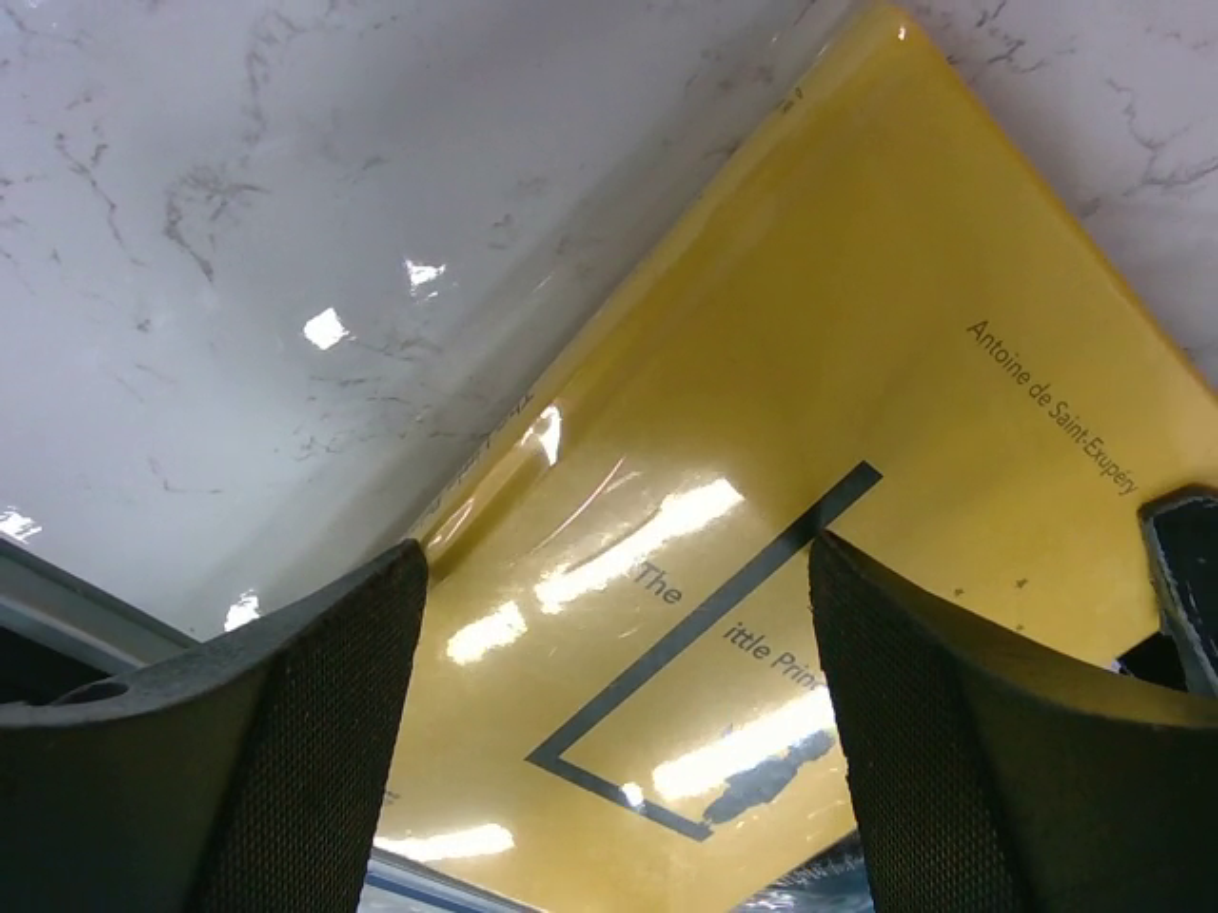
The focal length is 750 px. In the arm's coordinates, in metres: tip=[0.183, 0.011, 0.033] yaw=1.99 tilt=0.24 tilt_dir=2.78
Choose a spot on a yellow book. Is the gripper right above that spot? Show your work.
Yellow book: pixel (878, 341)
Where the gripper would land: (610, 546)
Gap right in the image ≈ 0.050 m
Gap up in the image ≈ 0.040 m
Image right, in the arm's axes = (cos(yaw), sin(yaw)) = (cos(1.99), sin(1.99)) = (-0.407, 0.913)
Image up, in the arm's axes = (-sin(yaw), cos(yaw)) = (-0.913, -0.407)
Move = gap right * image right + gap up * image up = 0.050 * (-0.407, 0.913) + 0.040 * (-0.913, -0.407) = (-0.057, 0.029) m
New position = tip + move = (0.183, 0.011) + (-0.057, 0.029) = (0.126, 0.040) m
Distance to move = sqrt((-0.057)^2 + 0.029^2) = 0.064 m
Lined up (within 0.02 m)? 0.064 >= 0.02, so no
